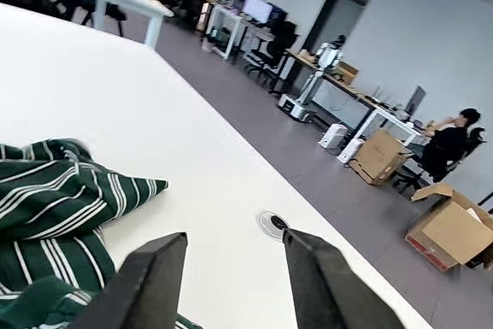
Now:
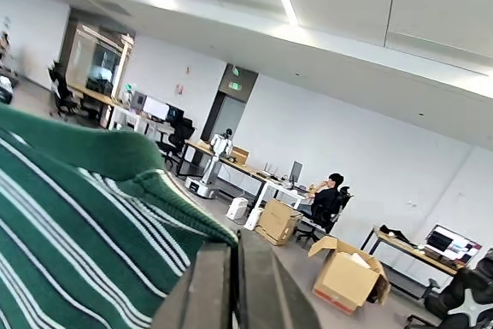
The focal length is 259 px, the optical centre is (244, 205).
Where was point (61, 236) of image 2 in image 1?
out of view
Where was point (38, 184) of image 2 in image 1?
out of view
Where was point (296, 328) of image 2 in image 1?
on the gripper
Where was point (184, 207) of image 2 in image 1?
moved
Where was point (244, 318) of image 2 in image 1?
on the gripper
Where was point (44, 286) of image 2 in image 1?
out of view
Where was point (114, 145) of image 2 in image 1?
moved
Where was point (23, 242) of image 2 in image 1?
out of view
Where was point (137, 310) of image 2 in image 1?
out of view
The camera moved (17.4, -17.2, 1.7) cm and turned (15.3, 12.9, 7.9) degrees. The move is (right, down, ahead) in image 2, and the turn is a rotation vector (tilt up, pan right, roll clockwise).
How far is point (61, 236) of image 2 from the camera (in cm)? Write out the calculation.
In image 1: out of view, so can't triangulate
Depth ≈ 13.5 cm
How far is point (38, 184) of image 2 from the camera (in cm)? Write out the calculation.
In image 1: out of view, so can't triangulate
Depth ≈ 13.0 cm
